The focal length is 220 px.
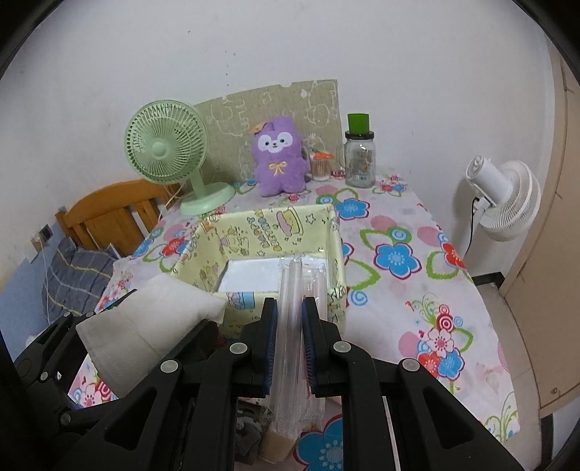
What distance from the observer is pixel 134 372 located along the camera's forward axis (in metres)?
0.076

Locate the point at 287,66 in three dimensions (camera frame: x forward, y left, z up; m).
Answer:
(0.456, 0.002, 0.490)

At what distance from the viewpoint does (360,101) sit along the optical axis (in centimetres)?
50.5

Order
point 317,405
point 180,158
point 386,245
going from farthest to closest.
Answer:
point 180,158
point 386,245
point 317,405

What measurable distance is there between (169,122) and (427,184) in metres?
0.780

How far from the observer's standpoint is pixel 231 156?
0.639m

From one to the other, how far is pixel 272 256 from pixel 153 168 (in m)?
0.362

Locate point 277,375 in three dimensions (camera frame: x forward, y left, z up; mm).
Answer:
(103, 6, -66)

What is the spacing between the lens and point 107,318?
9.4 centimetres

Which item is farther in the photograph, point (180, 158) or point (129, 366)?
point (180, 158)

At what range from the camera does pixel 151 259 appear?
1.448 feet

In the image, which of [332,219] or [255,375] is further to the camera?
[332,219]

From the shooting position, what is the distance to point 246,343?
8.2 centimetres

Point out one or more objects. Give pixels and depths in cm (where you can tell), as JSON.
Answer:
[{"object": "clear plastic packet", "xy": [290, 326]}, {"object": "flowered tablecloth", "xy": [417, 290], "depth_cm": 27.8}, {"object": "yellow box", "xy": [261, 236], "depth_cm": 33.2}]

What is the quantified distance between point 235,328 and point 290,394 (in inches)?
5.91

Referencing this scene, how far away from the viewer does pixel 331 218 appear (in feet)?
0.900

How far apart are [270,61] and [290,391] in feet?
2.225

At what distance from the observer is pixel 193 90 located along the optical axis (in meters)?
0.496
